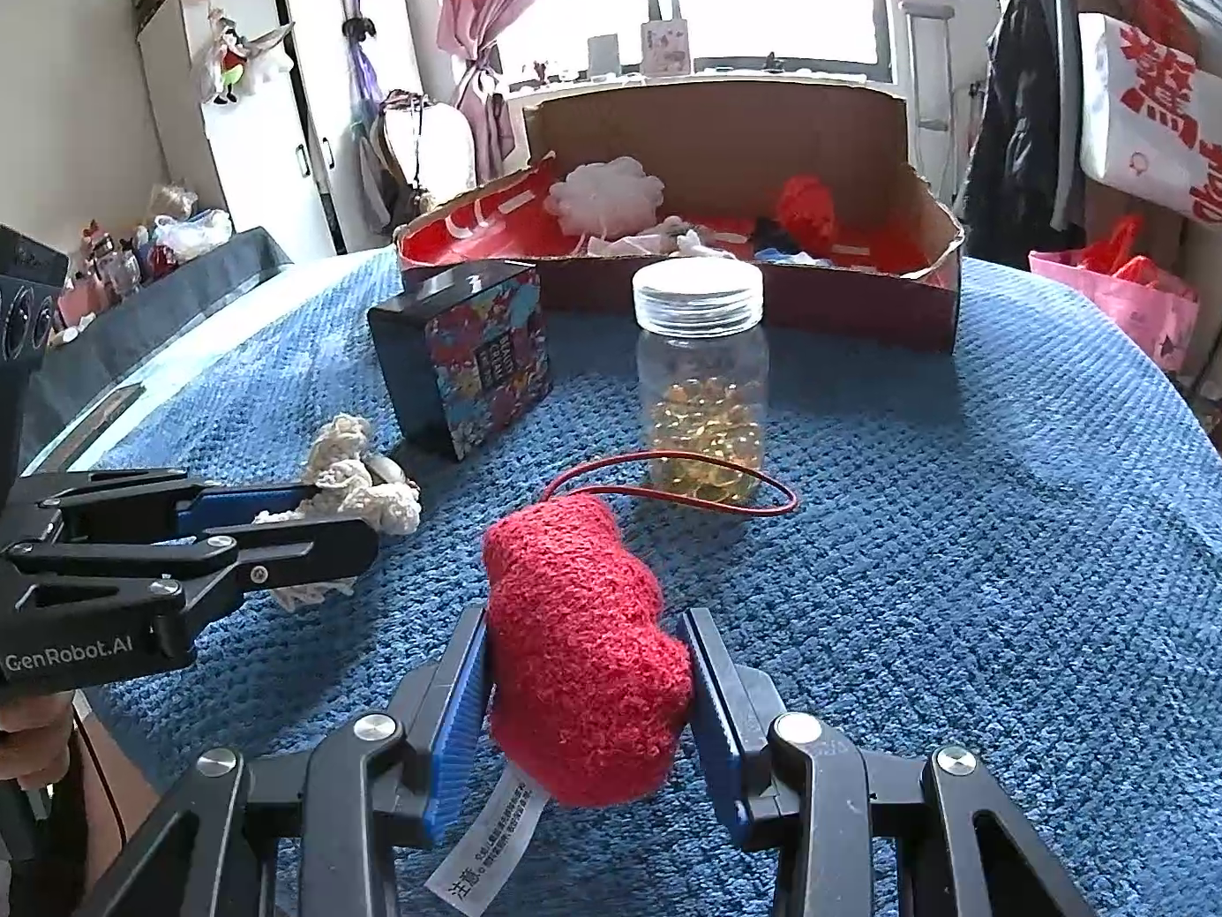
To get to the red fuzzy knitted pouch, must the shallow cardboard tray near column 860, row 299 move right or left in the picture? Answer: Left.
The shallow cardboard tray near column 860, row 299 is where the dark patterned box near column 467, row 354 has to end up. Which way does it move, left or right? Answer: Right.
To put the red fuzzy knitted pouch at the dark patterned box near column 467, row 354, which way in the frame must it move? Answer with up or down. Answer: Up.
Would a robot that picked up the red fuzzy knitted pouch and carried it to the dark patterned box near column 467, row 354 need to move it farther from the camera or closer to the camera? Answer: Farther.
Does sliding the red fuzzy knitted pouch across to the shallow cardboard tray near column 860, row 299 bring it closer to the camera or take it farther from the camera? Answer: Farther.
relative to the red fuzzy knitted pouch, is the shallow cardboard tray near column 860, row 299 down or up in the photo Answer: Up.
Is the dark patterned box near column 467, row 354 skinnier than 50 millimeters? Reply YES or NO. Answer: NO.
